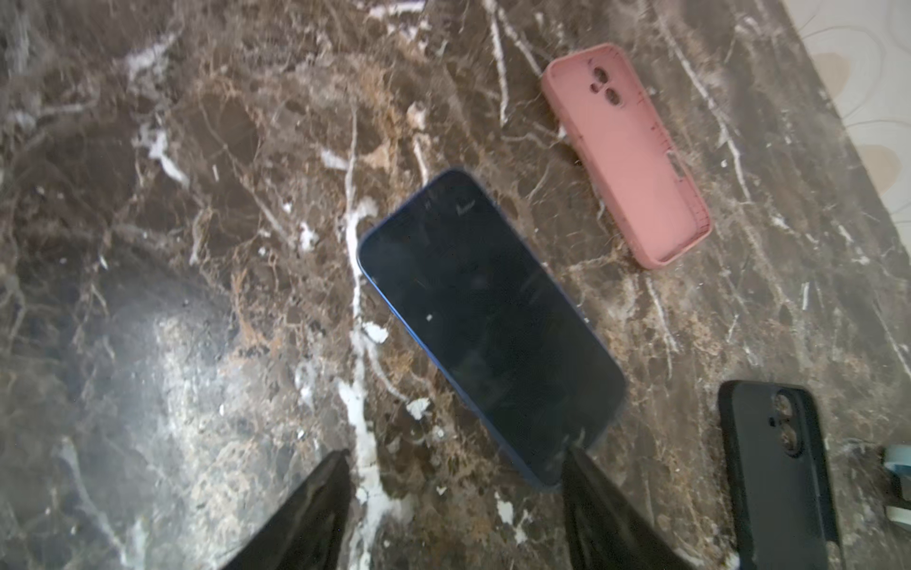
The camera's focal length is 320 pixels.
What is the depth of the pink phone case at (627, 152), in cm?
22.0
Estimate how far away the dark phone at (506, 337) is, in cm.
16.3
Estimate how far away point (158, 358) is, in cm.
12.7
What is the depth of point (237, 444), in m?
0.128
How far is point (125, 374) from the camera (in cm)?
12.3
